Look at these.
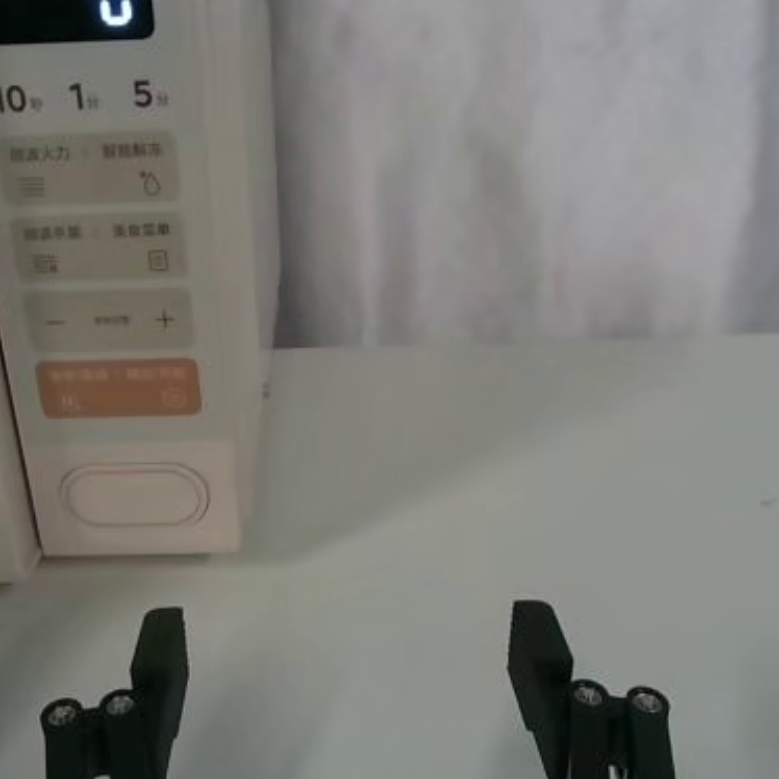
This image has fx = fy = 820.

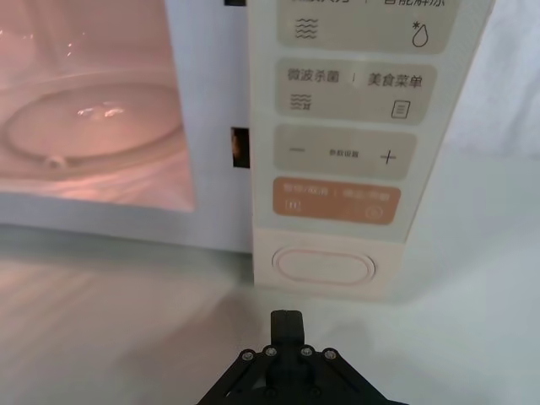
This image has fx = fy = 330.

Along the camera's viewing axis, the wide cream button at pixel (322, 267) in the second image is 0.19 meters out.
